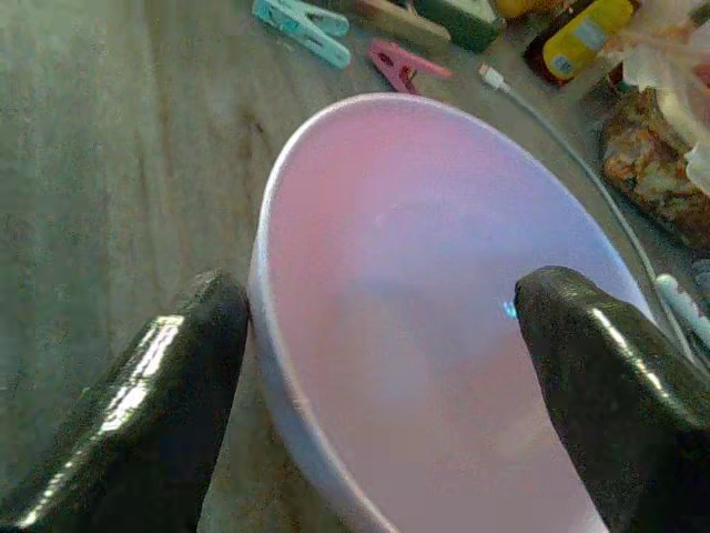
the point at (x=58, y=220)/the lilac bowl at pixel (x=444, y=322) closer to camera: The point at (x=58, y=220).
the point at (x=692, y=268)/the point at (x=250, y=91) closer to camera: The point at (x=250, y=91).
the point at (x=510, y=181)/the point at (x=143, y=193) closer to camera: The point at (x=143, y=193).
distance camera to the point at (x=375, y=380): 137 mm.
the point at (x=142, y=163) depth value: 148 mm.
